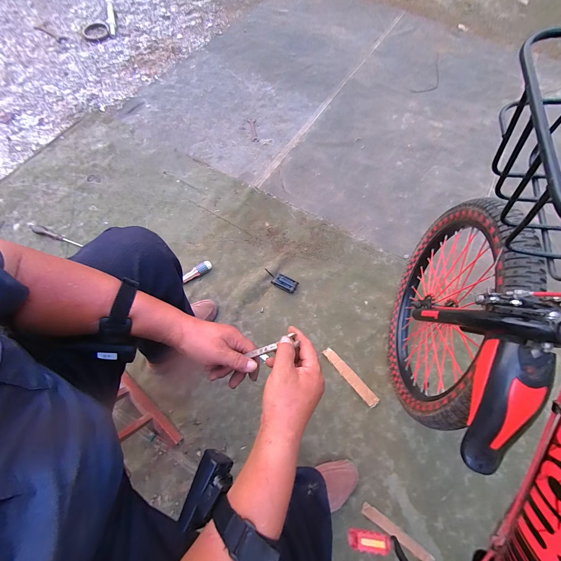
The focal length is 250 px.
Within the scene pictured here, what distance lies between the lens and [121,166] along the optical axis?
1.077 metres

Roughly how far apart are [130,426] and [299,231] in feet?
2.631

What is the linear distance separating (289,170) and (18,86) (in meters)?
1.530

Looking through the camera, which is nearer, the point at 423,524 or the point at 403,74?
the point at 423,524

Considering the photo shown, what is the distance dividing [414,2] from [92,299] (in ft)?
7.572

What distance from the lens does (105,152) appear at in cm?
109.3

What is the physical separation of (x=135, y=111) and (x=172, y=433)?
1384 millimetres

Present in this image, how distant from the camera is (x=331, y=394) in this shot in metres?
0.751

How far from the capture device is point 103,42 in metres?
1.474

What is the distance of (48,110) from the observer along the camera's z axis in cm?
123.3

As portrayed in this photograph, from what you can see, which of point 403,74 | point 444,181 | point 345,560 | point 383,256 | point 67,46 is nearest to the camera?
point 345,560

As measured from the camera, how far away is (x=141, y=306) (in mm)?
349

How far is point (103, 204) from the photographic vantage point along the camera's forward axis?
99.3 cm

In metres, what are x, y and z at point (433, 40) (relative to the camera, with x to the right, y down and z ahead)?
(0.857, -1.346, 1.417)

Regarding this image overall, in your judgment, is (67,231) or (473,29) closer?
(67,231)

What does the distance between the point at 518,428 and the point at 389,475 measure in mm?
456

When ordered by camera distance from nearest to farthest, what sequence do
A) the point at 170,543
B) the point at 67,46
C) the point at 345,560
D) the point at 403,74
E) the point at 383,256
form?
the point at 170,543 → the point at 345,560 → the point at 383,256 → the point at 403,74 → the point at 67,46

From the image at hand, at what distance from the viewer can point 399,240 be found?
96.6cm

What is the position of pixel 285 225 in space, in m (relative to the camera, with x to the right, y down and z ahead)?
(0.020, -0.214, 0.975)

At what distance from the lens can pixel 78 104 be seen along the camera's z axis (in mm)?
1250

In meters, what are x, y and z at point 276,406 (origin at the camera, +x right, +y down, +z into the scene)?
(-0.005, 0.140, 0.281)

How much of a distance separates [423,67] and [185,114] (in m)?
1.261
